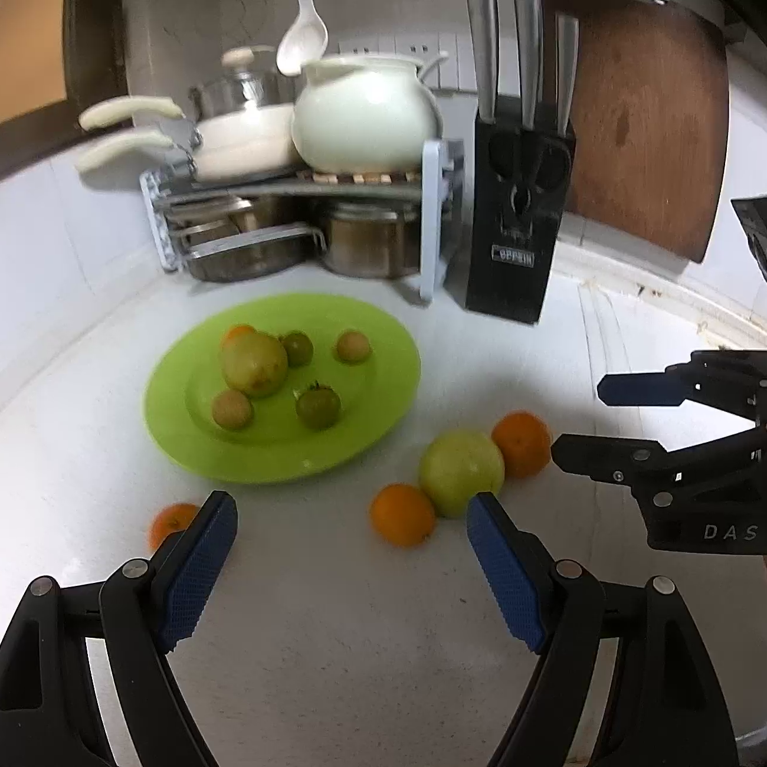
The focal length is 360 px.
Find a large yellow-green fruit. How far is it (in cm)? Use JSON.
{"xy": [252, 358], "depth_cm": 24.4}
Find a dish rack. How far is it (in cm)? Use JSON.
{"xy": [167, 187], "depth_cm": 40.4}
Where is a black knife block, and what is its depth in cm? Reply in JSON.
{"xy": [521, 169], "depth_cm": 23.3}
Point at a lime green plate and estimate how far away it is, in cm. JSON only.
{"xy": [275, 448], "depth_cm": 22.8}
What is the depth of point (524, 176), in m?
0.237
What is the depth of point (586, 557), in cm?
16.8
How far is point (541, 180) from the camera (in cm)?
23.1
